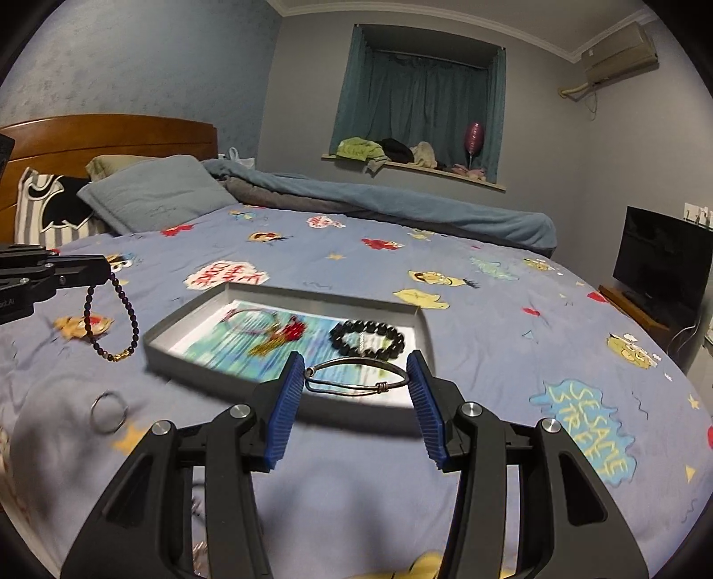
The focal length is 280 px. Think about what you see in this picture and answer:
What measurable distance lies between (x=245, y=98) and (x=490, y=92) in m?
2.234

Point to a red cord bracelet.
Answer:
(268, 323)

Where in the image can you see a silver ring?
(108, 412)

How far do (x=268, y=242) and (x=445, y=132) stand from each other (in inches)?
102.29

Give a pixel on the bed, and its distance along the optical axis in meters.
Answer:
[490,312], 0.440 meters

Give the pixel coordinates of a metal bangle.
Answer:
[357,379]

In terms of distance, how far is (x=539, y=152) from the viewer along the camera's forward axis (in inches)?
69.58

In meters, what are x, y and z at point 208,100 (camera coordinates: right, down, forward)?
(-1.024, -1.356, 1.393)

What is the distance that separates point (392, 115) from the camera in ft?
8.032

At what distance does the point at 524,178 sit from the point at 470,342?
7.574 feet

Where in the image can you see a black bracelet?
(368, 341)

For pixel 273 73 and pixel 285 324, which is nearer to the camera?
pixel 285 324

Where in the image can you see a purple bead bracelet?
(112,321)

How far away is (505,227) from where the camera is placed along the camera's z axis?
1053 mm

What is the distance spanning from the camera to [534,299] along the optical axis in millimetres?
514

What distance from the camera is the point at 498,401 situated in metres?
0.237

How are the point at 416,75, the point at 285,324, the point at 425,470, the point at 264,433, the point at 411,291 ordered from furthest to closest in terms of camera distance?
the point at 416,75
the point at 411,291
the point at 285,324
the point at 425,470
the point at 264,433

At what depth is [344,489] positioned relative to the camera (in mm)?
150

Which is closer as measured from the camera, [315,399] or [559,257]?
[315,399]

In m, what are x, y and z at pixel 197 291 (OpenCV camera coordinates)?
(-0.264, 0.000, 0.412)

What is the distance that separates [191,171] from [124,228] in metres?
0.567

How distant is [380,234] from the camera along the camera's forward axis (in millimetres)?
946

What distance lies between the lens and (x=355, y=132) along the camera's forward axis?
2309 millimetres
